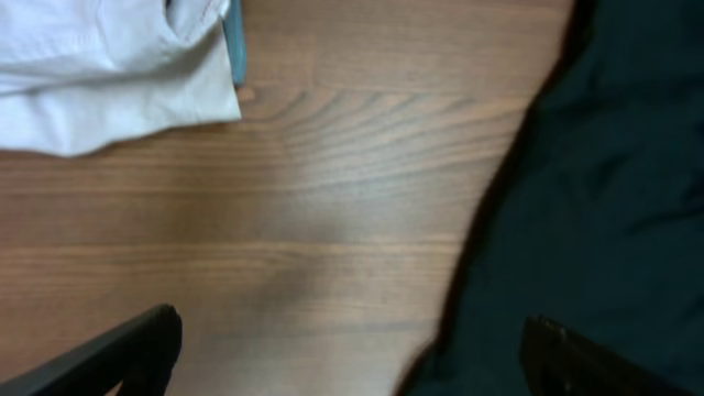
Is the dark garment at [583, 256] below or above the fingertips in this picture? above
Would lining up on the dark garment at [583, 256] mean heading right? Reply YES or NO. YES
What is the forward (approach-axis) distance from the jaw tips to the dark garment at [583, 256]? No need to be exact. around 20 cm
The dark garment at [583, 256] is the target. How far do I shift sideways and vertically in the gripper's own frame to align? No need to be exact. right by 21 cm and down by 12 cm
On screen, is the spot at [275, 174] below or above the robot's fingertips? above
